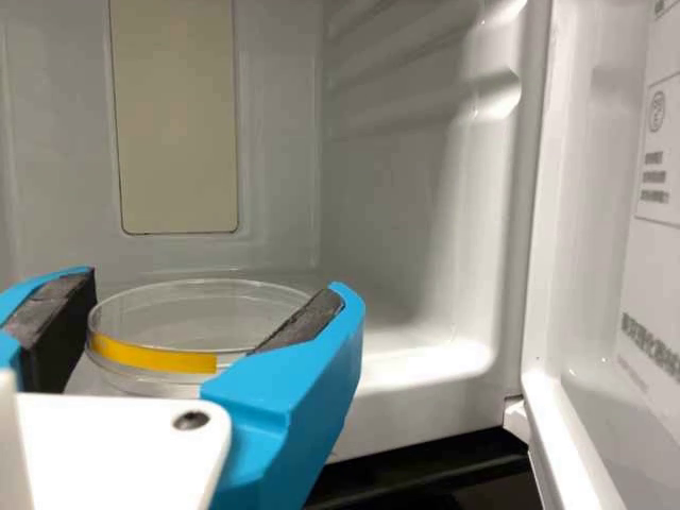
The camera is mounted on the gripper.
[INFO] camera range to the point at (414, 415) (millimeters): 199
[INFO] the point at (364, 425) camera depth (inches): 8
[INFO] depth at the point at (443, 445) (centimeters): 21
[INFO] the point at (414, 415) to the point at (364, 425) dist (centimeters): 2
